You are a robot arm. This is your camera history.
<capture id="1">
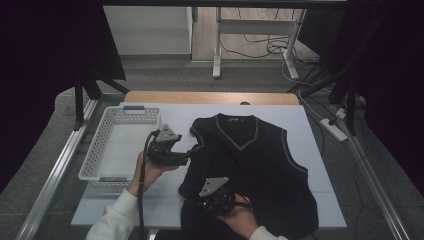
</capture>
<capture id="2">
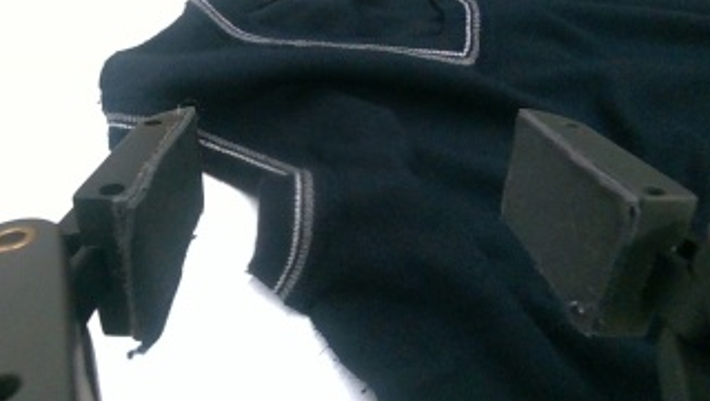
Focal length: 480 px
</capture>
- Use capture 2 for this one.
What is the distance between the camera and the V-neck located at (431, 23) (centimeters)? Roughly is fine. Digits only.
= 33
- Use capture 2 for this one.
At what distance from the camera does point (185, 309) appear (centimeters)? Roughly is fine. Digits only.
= 21
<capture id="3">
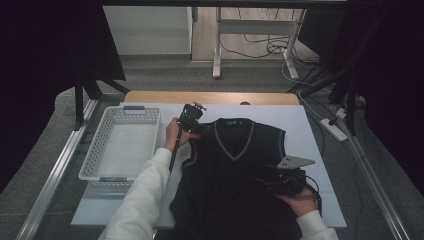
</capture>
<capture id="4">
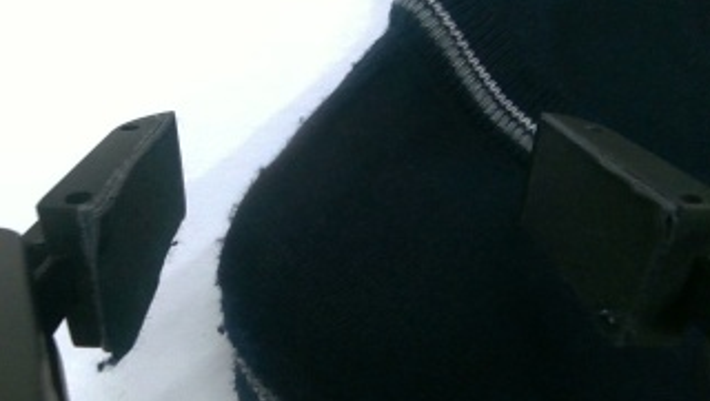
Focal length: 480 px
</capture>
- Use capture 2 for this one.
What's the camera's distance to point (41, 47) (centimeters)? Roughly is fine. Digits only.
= 30
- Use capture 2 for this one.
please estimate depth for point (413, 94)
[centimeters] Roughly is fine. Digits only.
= 28
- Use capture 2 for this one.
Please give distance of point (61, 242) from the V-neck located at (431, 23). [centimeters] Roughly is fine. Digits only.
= 31
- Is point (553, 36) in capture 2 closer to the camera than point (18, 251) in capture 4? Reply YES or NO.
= NO
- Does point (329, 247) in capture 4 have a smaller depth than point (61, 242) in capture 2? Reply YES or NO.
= NO
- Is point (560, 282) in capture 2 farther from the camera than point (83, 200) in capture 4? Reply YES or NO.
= YES
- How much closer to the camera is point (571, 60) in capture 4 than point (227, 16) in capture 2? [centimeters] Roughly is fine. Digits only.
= 16
